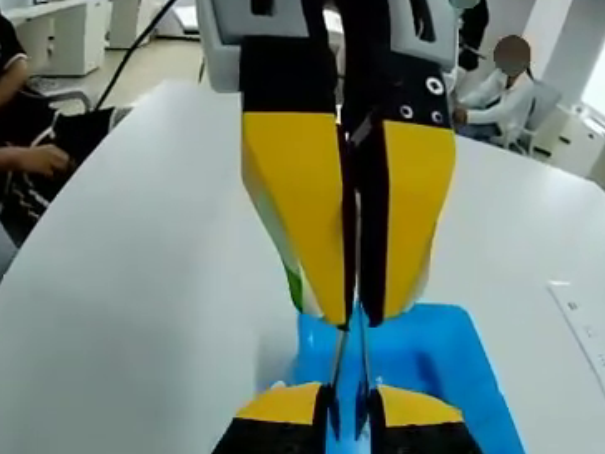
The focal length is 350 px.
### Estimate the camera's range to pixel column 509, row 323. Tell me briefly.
It's roughly 30cm from the lens.

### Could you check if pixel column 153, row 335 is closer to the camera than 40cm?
yes

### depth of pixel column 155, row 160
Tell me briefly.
39cm, roughly.

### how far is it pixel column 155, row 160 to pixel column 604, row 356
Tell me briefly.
Around 58cm, point to point.

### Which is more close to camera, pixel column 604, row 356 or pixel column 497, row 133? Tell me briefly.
pixel column 604, row 356

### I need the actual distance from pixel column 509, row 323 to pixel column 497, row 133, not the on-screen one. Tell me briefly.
Best guess: 205cm.

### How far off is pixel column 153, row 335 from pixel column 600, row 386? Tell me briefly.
It's about 42cm.

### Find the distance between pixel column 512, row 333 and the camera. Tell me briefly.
The camera is 29cm from pixel column 512, row 333.

